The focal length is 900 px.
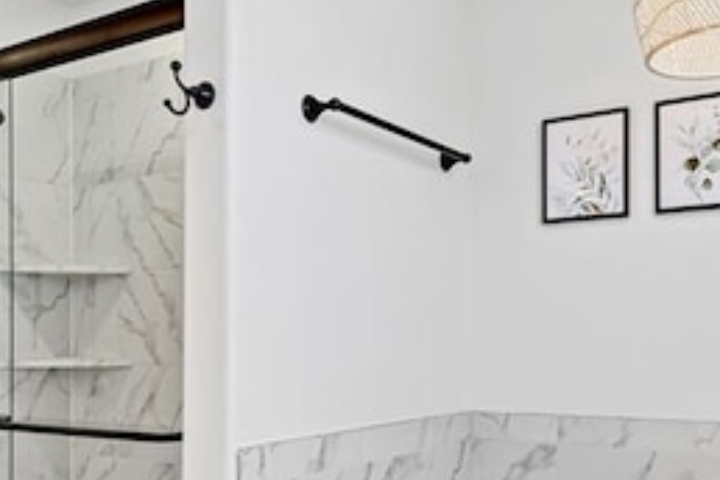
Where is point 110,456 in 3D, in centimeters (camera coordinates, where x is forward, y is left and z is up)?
(249, 71, -62)

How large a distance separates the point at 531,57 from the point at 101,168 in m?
1.27

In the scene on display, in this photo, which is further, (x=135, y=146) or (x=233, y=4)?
(x=135, y=146)

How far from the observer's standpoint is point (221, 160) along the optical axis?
1.82m

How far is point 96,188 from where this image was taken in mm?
2625

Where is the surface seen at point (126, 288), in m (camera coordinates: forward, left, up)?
(2.51, 0.65, -0.14)

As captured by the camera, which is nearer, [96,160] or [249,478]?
[249,478]

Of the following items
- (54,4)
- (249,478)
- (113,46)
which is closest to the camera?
(249,478)

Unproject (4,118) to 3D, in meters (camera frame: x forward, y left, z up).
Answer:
(2.66, 1.03, 0.34)

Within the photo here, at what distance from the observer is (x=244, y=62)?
6.12ft

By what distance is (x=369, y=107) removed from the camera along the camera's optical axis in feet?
7.48

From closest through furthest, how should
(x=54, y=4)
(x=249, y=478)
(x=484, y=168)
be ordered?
(x=249, y=478), (x=484, y=168), (x=54, y=4)

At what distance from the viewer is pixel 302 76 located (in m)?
2.04

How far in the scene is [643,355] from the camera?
94.0 inches

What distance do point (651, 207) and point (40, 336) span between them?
1.79 meters

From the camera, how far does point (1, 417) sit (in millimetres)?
2680

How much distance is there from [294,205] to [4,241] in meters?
1.24

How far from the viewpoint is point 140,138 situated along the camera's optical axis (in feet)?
8.19

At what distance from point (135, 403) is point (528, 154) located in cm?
132

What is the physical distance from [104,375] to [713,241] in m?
1.68

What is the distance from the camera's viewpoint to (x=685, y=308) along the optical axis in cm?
234

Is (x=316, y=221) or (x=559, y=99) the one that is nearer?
(x=316, y=221)

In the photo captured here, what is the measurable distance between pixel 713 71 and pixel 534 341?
969mm
